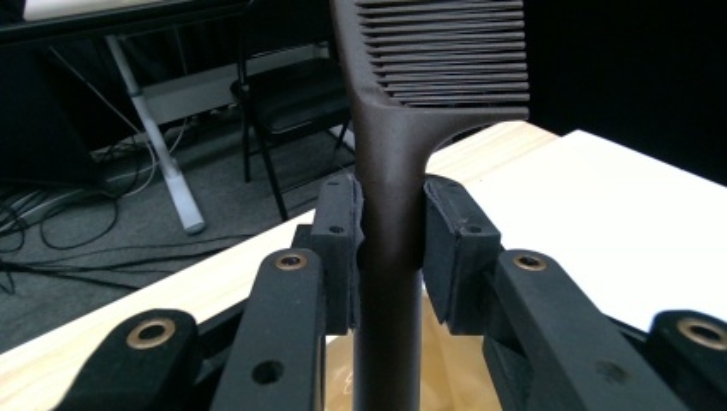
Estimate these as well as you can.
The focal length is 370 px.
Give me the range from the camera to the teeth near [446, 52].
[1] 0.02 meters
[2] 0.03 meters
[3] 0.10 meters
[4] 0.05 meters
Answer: [3] 0.10 meters
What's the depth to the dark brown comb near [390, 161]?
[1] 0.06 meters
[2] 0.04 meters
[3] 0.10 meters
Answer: [3] 0.10 meters
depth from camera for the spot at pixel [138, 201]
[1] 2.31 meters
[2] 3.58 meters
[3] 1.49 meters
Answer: [3] 1.49 meters
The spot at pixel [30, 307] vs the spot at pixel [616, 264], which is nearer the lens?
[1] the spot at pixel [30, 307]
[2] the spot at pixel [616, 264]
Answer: [2] the spot at pixel [616, 264]
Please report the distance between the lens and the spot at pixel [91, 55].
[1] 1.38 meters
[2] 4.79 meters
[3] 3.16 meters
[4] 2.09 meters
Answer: [1] 1.38 meters
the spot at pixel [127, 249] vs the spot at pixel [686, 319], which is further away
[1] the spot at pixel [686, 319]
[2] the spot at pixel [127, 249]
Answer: [2] the spot at pixel [127, 249]
